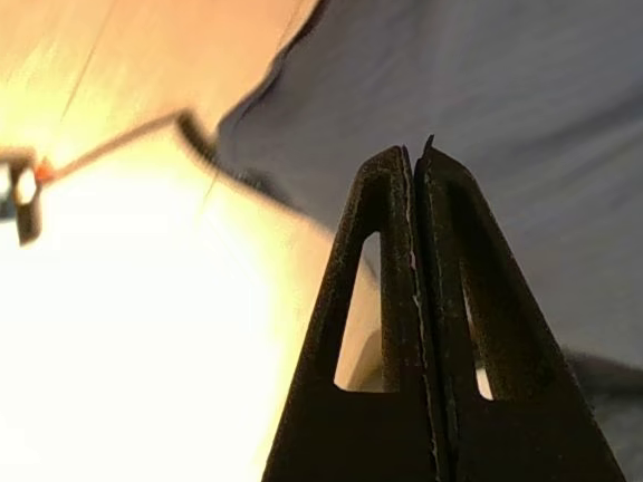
Query: What's the z-distance of point <517, 184> from the camera?
Result: It's 32.9 cm away.
Query: How far does point <497, 164> lie from the point of view of this shot?
Result: The depth is 32.8 cm.
Query: depth of point <592, 75>
Result: I'd say 30.7 cm.
